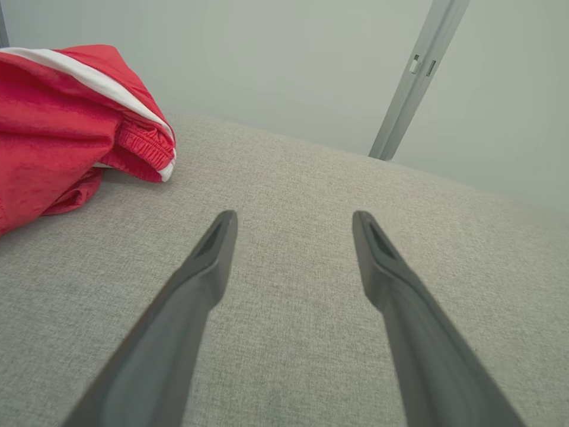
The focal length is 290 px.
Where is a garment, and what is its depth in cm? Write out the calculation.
Location: (18, 136)
Opposite edges: (36, 49), (42, 215)
Size in pixels = √((42 − 36)² + (215 − 49)²) = 166 px
Physical size ≈ 11.2 cm
Depth = focal length × physical size / size in pixels = 290 × 11.2 / 166 = 19.6 cm
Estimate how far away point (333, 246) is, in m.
0.26
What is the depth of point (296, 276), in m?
0.23
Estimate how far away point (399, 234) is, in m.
0.29
